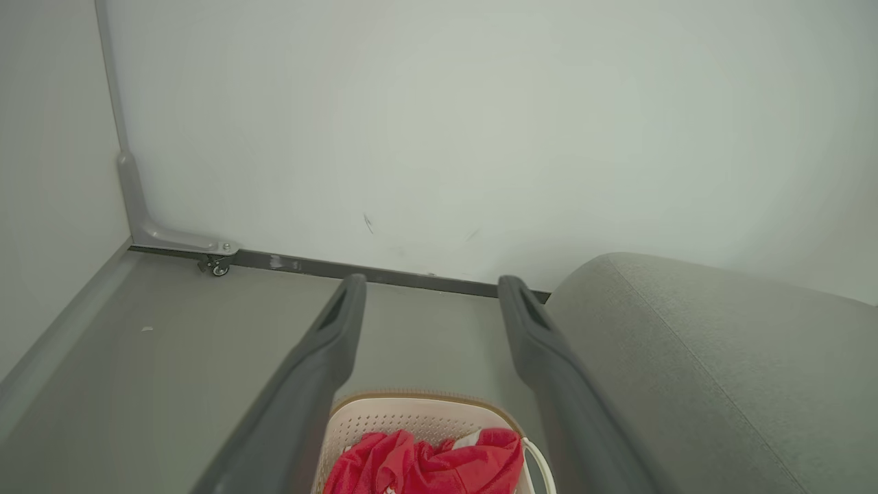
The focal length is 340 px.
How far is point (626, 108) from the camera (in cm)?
74.4
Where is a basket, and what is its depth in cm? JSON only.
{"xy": [440, 417], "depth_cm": 51.9}
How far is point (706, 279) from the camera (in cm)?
61.6
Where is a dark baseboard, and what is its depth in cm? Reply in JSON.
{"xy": [248, 258], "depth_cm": 82.6}
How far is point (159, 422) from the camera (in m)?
0.51
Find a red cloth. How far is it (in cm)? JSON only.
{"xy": [385, 462], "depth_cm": 41.2}
